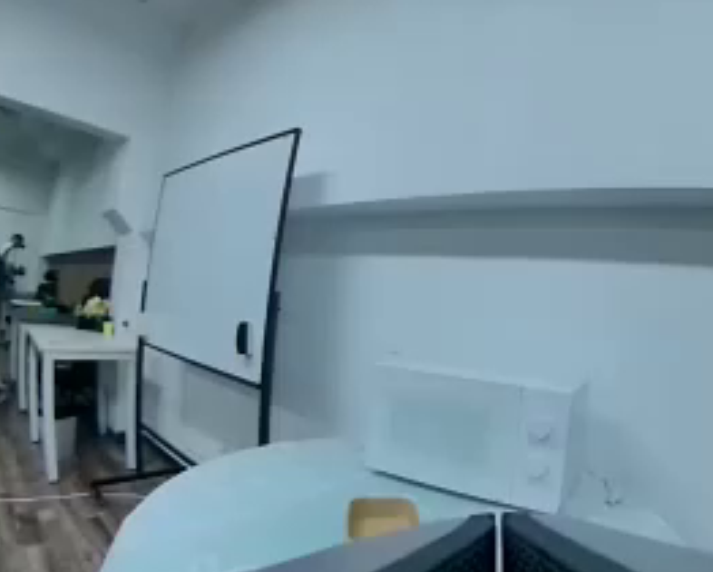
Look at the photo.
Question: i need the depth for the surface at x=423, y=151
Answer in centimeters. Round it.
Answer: about 125 centimeters

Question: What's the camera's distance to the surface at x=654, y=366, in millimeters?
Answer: about 827 millimeters

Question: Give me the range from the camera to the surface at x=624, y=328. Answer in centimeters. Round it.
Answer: about 90 centimeters

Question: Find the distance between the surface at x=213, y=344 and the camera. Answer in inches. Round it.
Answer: about 65 inches

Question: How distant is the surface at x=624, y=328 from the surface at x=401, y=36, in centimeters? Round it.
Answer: about 129 centimeters

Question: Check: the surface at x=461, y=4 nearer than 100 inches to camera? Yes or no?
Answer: yes

